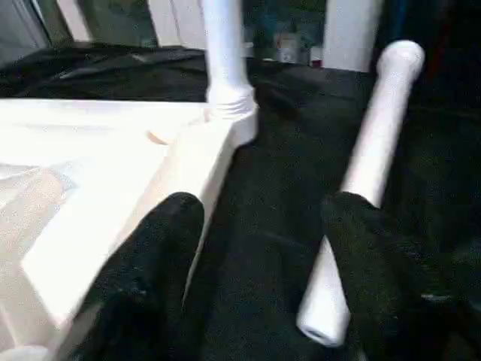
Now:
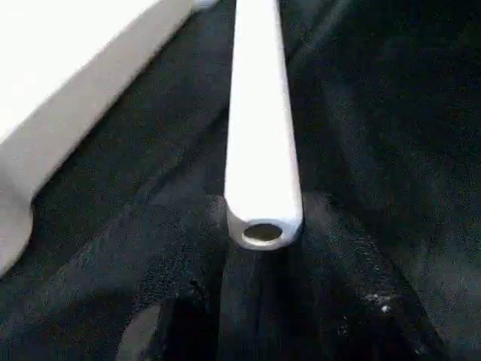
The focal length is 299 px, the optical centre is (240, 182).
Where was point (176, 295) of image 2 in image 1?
on the gripper
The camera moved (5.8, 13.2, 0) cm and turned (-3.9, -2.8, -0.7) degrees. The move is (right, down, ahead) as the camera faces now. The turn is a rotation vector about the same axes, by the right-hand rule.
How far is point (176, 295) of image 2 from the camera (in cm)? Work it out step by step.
Same point in image 1: it moves with the camera, so can't triangulate
Estimated depth ≈ 6.8 cm
